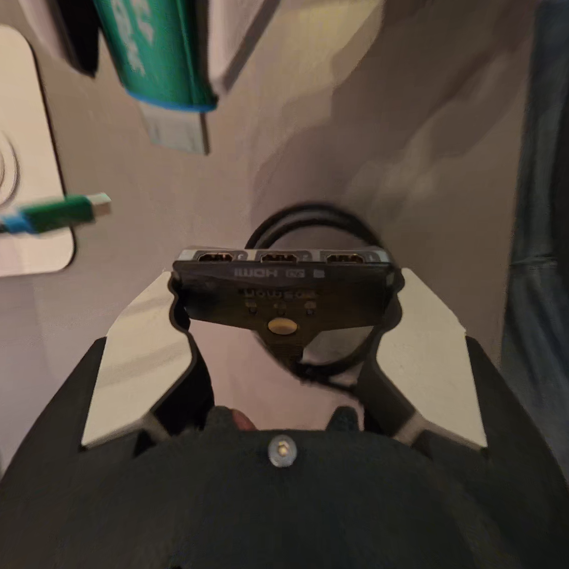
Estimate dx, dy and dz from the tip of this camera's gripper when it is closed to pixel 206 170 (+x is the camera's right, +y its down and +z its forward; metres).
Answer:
(-0.072, -0.094, 0.076)

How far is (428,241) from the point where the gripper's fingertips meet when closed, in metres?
0.137

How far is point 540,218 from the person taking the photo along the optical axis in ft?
0.685

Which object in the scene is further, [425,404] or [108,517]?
[425,404]

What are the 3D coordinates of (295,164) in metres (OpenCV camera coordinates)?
(0.010, -0.104, 0.207)

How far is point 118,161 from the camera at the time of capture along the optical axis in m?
0.230

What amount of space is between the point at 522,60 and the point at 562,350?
0.235m

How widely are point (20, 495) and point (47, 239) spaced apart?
0.975ft

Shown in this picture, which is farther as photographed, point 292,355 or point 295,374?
point 295,374

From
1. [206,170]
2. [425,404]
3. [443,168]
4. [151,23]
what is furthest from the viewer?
[206,170]

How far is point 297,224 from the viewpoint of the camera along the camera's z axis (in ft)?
0.704

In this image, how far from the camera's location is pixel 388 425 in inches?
2.61

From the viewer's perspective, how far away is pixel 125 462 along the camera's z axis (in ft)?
0.166

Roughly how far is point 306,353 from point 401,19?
278 millimetres

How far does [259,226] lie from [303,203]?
45 millimetres

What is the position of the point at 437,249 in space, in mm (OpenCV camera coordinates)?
(129, -30, 201)

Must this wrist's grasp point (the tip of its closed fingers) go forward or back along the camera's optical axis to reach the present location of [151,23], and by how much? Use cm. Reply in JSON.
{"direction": "back", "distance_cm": 10.6}

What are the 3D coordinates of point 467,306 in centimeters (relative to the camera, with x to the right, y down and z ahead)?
(15.7, 1.9, 20.4)

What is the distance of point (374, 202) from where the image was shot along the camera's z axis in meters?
0.203

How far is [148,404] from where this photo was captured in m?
0.061

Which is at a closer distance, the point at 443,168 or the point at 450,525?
the point at 450,525

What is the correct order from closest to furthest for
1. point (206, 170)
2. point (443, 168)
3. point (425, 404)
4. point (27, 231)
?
point (425, 404) → point (27, 231) → point (443, 168) → point (206, 170)

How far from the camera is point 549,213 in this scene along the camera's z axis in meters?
0.205

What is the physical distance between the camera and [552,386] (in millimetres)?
216

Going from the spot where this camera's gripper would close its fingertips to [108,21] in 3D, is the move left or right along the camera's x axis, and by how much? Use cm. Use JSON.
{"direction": "left", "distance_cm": 2.8}

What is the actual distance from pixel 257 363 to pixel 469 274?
0.679ft

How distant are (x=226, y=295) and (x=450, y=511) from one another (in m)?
0.091
